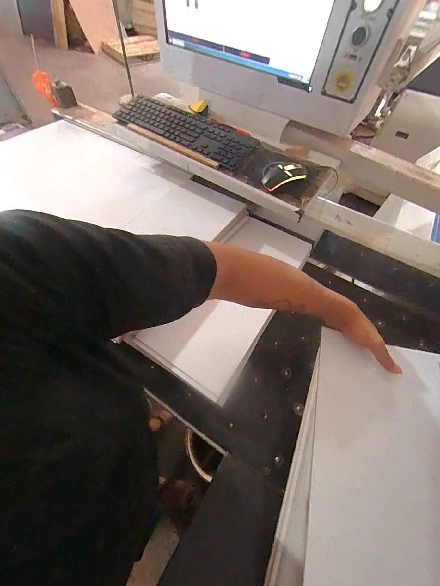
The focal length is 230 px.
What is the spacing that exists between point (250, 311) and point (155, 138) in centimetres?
51.9

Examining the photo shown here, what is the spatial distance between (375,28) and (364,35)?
0.017 metres

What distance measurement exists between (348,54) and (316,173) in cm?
21.3

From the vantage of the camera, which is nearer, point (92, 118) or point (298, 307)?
point (298, 307)

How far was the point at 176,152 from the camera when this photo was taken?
595 mm

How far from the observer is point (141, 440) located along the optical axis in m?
0.403

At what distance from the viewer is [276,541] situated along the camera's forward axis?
0.352m

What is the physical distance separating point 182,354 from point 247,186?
0.416 m

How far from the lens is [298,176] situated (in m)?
0.541

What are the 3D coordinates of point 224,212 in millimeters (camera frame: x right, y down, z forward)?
(13, -222, 637)

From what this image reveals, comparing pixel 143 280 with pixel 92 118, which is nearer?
pixel 143 280

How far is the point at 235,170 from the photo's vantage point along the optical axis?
0.587 m

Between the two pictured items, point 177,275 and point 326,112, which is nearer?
point 177,275

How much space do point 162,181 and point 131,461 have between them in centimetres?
68.2

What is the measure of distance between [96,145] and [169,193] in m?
0.424

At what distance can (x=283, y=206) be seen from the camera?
0.532 metres

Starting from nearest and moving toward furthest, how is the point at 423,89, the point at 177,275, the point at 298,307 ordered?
the point at 177,275, the point at 298,307, the point at 423,89

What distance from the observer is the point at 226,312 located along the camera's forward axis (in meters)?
0.490

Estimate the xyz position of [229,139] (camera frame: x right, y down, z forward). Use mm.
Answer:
(26, -403, 604)

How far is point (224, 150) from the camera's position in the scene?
1.955 ft

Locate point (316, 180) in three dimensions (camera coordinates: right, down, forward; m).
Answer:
(0.238, -0.279, 0.572)

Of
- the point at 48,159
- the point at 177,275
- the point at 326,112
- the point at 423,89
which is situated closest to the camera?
the point at 177,275

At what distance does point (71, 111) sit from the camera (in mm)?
802
